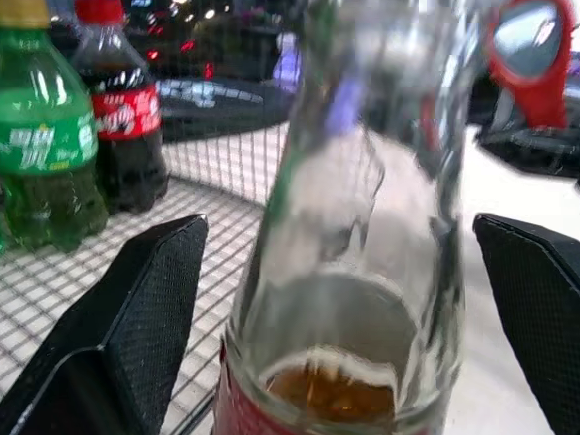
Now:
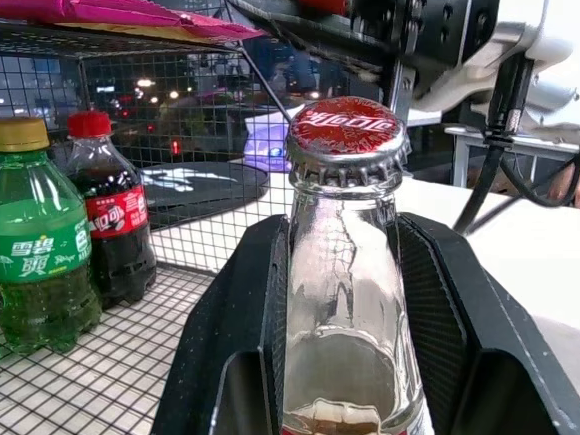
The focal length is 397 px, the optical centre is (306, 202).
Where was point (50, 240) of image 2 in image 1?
[50, 132]
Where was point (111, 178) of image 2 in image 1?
[122, 74]
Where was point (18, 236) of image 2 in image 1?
[16, 123]
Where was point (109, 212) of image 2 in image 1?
[118, 111]
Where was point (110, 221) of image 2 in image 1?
[119, 122]
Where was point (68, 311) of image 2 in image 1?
[72, 209]
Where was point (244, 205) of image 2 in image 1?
[264, 127]
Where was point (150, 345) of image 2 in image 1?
hidden
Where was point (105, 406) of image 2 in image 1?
hidden
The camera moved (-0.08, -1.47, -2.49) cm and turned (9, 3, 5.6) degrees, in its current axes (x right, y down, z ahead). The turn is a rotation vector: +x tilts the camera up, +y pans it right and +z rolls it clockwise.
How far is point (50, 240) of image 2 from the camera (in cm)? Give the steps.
In image 1: (50, 132)
Lens distortion: small
Without the rotation = (50, 132) rotated by (-9, -3, -5.6) degrees = (20, 220)
Parallax in x = 20 − 50 = -30 px
Pixels from centre = 20 − 306 = -286 px
Depth = (focal length × move right − pixels from centre × move ahead) / parallax = (397 × (-0.08) − (-286) × (-2.49)) / (-30) = (-31.76 − 712.14) / (-30) = -743.9 / (-30) = 24.8 cm
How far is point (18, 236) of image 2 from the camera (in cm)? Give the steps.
In image 1: (16, 123)
Lens distortion: too large to triangulate
Estimated depth ≈ 24.3 cm
